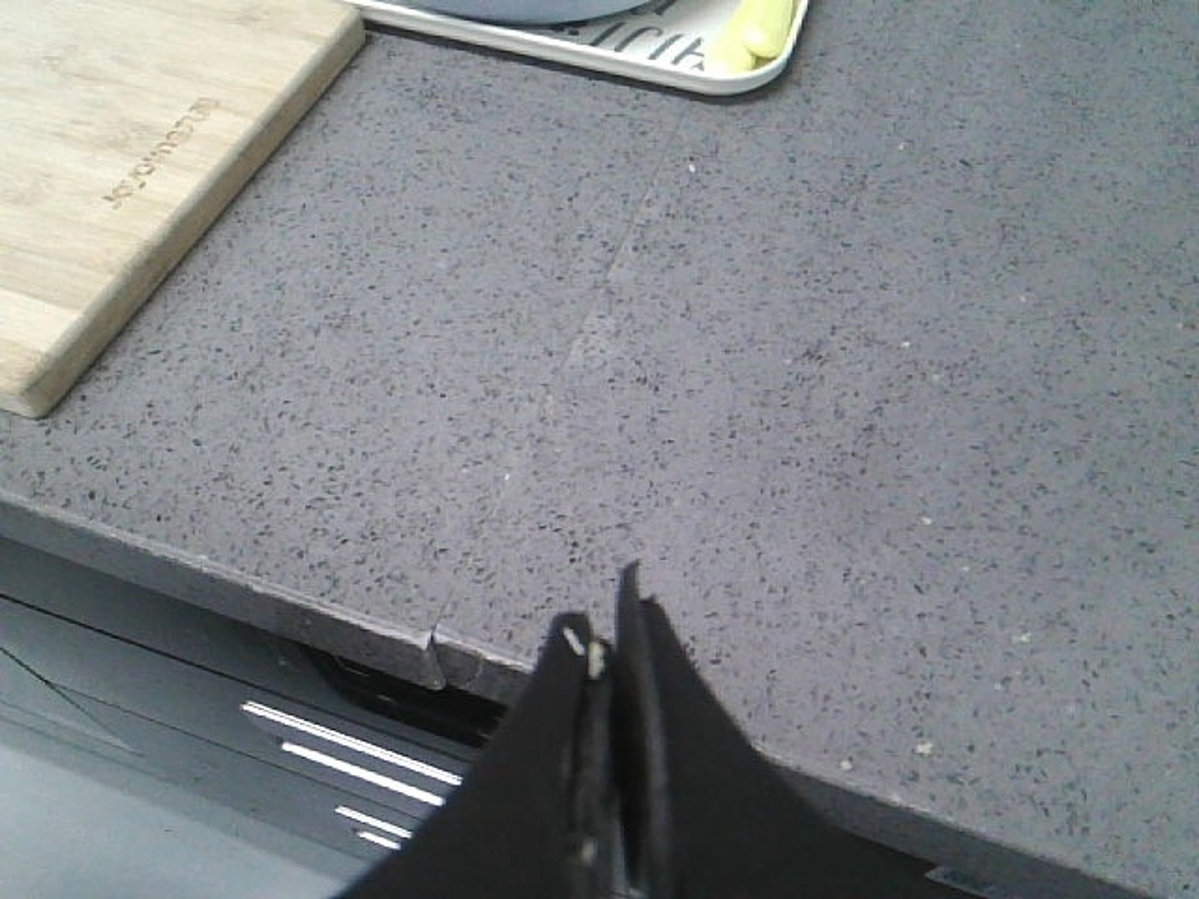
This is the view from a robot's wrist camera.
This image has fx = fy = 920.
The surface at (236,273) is 0 centimeters above the counter.
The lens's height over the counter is 26 centimeters.
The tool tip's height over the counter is 14 centimeters.
